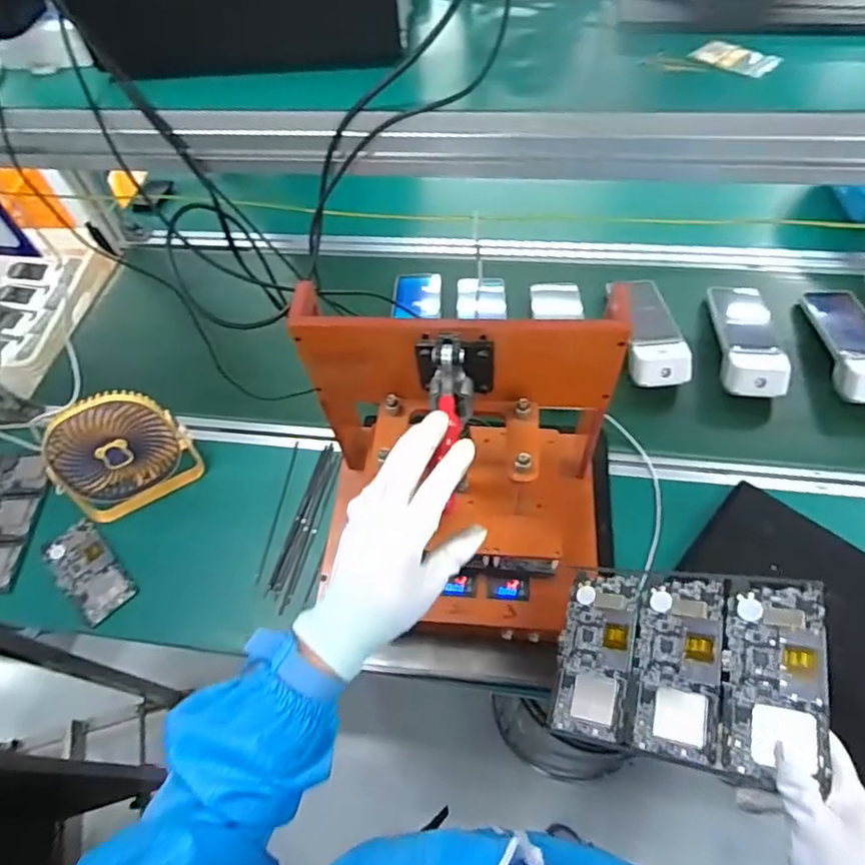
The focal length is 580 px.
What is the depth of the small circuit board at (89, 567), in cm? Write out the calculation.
Edge pixels: (60, 535), (116, 610)
Actual size ≈ 12.5 cm
Size in the image = √((116 − 60)² + (610 − 535)²) = 94 px
Depth = focal length × actual size ÷ size in the image = 580 × 12.5 ÷ 94 = 77.1 cm
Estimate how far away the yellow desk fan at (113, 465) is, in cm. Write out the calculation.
Edge pixels: (53, 483), (178, 420)
Actual size ≈ 18.7 cm
Size in the image = √((178 − 53)² + (483 − 420)²) = 140 px
Depth = focal length × actual size ÷ size in the image = 580 × 18.7 ÷ 140 = 77.5 cm
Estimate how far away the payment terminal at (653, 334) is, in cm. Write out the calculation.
Edge pixels: (648, 280), (655, 388)
Actual size ≈ 16.9 cm
Size in the image = √((655 − 648)² + (388 − 280)²) = 108 px
Depth = focal length × actual size ÷ size in the image = 580 × 16.9 ÷ 108 = 90.8 cm
